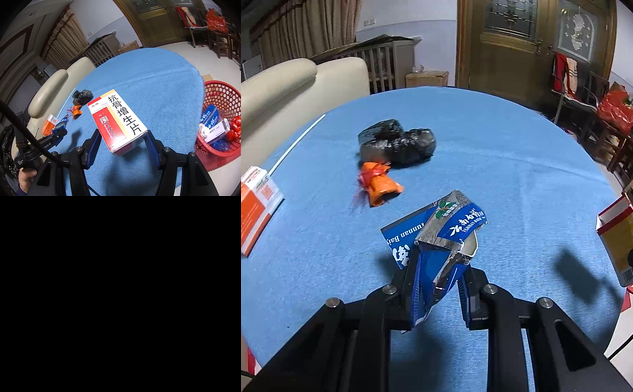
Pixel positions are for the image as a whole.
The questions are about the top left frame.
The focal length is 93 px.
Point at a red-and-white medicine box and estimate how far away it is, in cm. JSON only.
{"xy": [116, 119], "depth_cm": 10.8}
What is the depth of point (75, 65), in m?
0.829
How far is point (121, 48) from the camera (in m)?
2.006
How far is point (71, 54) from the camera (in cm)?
268.0
